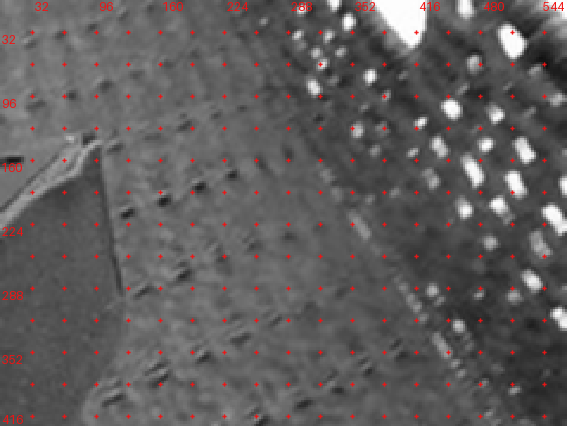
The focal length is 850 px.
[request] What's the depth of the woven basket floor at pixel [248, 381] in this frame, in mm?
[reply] around 237 mm
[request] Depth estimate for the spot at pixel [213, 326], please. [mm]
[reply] around 246 mm
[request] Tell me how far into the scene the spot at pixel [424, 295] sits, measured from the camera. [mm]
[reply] around 246 mm
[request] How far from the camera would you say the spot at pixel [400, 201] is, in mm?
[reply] around 242 mm
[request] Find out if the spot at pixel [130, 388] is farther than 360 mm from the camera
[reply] no
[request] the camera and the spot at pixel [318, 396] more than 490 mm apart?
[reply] no
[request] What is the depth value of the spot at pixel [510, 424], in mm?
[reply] around 224 mm
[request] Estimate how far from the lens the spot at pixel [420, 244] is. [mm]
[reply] around 238 mm
